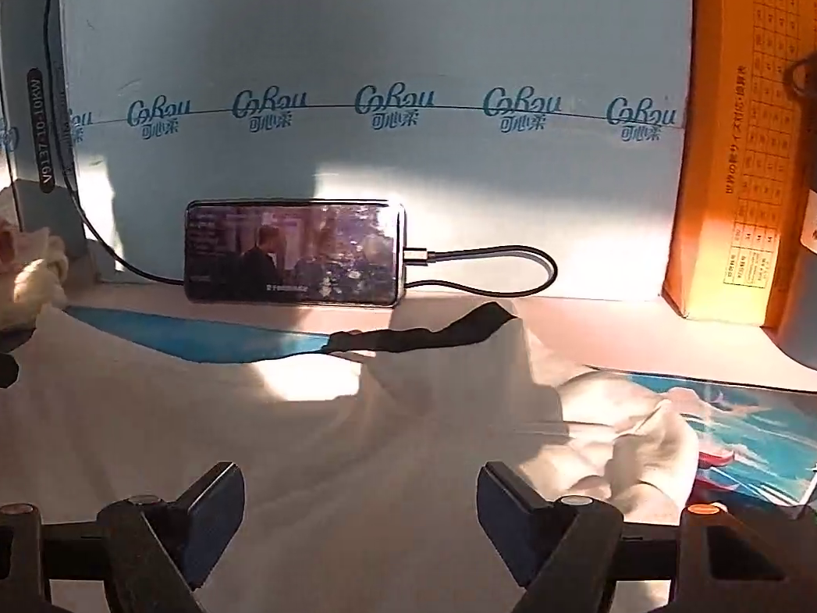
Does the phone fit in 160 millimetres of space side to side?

yes

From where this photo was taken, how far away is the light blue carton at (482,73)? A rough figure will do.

360 millimetres

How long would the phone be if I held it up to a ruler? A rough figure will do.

164 millimetres

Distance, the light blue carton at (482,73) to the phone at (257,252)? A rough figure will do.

206 millimetres

